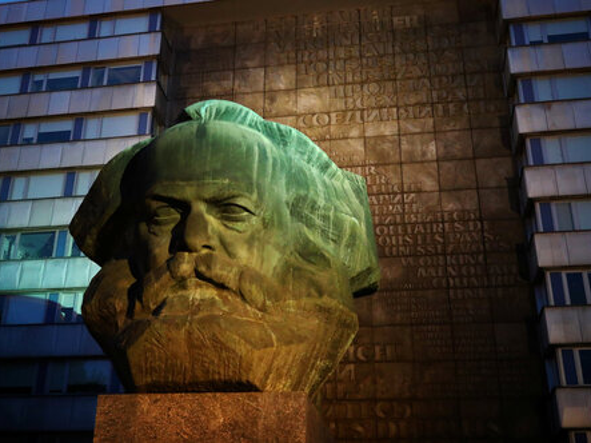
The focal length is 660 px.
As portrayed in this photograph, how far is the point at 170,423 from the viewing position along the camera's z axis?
4.15 meters

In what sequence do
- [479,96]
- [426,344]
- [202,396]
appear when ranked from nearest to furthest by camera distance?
[202,396]
[426,344]
[479,96]

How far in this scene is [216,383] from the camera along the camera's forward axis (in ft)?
14.1

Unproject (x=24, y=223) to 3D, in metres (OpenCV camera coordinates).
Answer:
(-10.16, 0.08, 24.10)

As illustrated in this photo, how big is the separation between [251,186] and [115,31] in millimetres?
24425

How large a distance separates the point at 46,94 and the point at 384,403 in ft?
58.0

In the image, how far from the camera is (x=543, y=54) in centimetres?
2343

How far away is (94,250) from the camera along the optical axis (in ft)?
17.3

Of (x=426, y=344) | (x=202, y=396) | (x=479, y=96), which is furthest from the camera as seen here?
(x=479, y=96)

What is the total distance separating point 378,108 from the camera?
2301cm

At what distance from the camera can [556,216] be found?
21.3 m

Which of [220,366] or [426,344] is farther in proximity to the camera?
[426,344]

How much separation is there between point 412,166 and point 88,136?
12.3m

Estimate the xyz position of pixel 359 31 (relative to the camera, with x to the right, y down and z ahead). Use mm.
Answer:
(2302, -6900, 24348)

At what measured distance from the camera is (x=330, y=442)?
520 cm

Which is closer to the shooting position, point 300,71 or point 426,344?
point 426,344

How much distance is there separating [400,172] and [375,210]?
1558 mm

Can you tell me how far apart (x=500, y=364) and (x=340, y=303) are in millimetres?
15888

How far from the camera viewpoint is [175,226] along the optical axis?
4.63 meters

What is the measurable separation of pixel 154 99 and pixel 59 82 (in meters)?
4.92

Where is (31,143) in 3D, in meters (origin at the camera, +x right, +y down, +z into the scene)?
(-10.41, -3.08, 25.35)

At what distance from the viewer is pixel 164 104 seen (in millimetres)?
25353

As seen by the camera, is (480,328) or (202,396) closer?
(202,396)
